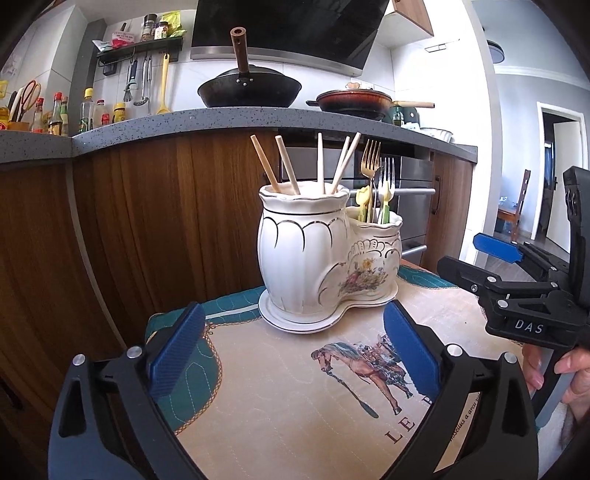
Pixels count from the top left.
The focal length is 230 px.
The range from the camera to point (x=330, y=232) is 7.4 inches.
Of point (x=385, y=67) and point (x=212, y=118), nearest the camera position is point (x=212, y=118).
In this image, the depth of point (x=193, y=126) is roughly 13.8 inches.
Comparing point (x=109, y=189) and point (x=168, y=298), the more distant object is point (x=168, y=298).
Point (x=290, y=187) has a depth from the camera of 9.4 inches.
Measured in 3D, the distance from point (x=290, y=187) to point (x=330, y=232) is 3.1 inches.
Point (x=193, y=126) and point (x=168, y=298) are 14.8 inches apart.
